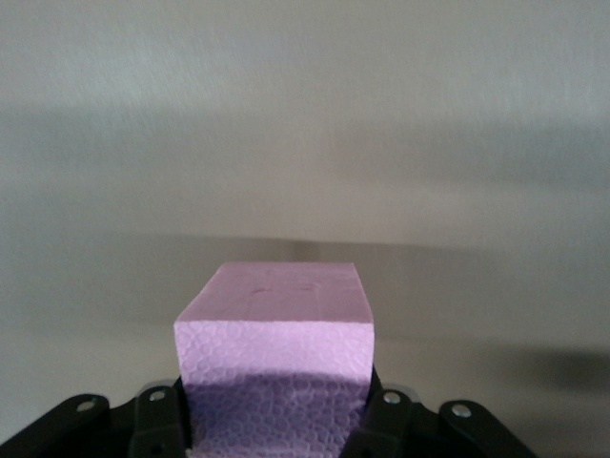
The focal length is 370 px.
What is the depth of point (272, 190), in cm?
20.8
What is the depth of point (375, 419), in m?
0.101
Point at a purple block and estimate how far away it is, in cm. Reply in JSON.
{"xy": [276, 338], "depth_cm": 11.1}
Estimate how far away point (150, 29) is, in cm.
18.8
